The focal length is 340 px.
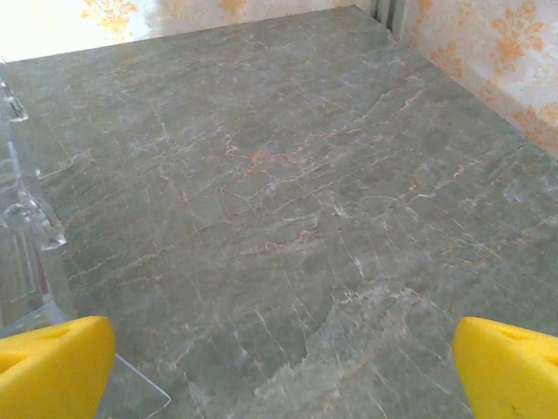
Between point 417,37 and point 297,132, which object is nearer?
point 297,132

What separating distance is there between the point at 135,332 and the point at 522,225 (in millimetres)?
234

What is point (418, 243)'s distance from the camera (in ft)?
0.670

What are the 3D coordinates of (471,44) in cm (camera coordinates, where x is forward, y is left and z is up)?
(37.5, -21.0, 17.9)

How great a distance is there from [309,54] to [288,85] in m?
0.069

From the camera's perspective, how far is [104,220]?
0.743 feet

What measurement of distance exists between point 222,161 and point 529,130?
0.296 metres

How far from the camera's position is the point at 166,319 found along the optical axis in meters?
0.180

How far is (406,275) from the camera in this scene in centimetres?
19.1

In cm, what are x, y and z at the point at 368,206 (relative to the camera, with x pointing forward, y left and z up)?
(22.5, -5.7, 0.0)

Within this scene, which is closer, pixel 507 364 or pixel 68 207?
pixel 507 364

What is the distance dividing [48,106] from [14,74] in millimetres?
98

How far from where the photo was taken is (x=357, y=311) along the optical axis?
178mm

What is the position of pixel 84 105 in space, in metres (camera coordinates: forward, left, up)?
(0.323, 0.190, 0.097)

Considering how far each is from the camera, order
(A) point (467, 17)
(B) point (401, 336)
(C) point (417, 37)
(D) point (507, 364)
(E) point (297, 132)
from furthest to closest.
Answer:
1. (C) point (417, 37)
2. (A) point (467, 17)
3. (E) point (297, 132)
4. (B) point (401, 336)
5. (D) point (507, 364)

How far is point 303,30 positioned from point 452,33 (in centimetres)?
17.5

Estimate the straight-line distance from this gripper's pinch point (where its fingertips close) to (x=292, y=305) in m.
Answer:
0.090

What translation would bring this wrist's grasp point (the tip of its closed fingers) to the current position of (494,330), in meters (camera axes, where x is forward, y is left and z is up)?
(-0.013, -0.050, 0.006)

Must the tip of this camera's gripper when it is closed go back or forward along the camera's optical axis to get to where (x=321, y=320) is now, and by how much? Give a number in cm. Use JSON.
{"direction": "forward", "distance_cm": 8.2}

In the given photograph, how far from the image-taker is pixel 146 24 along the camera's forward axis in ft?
1.372

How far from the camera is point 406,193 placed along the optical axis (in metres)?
0.232

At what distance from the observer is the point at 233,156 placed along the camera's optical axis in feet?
0.864

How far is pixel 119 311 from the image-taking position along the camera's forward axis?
0.183 metres

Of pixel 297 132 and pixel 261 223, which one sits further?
pixel 297 132

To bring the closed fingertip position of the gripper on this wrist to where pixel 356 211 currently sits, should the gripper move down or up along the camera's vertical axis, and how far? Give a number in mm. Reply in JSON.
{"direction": "up", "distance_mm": 32}

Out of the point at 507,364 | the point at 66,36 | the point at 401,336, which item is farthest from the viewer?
the point at 66,36

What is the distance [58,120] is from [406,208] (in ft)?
1.007
